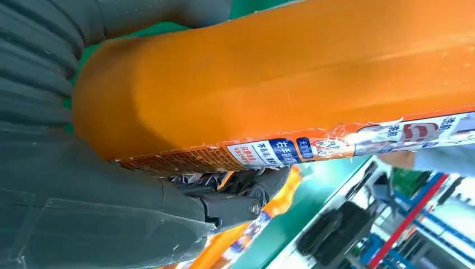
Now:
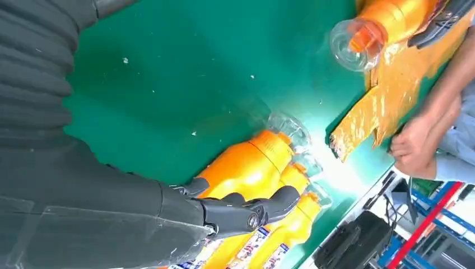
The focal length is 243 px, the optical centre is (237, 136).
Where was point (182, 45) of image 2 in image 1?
out of view
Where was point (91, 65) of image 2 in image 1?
out of view
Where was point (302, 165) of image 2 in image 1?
hidden
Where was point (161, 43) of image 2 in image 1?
out of view
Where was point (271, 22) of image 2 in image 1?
out of view
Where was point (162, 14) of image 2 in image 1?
out of view
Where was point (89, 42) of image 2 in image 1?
out of view
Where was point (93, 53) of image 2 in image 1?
out of view
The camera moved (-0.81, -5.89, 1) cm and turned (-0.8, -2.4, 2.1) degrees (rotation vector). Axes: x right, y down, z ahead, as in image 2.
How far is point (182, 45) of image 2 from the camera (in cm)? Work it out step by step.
Match in image 1: out of view, so can't triangulate
Depth ≈ 19.9 cm
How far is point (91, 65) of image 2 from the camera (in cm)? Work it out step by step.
Match in image 1: out of view, so can't triangulate
Depth ≈ 16.8 cm
